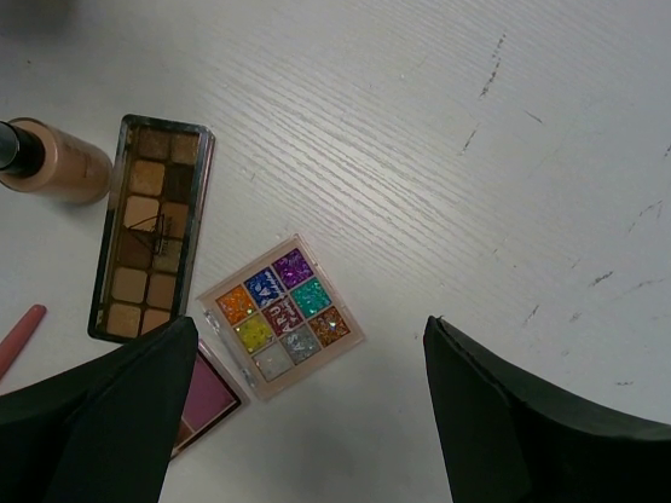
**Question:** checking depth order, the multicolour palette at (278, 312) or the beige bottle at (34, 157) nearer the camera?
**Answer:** the beige bottle

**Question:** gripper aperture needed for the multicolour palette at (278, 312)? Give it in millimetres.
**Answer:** approximately 66 mm

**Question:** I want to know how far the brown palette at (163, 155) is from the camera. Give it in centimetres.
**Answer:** approximately 27.0 cm

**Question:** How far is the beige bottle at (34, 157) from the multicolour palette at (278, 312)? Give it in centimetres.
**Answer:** approximately 14.1 cm

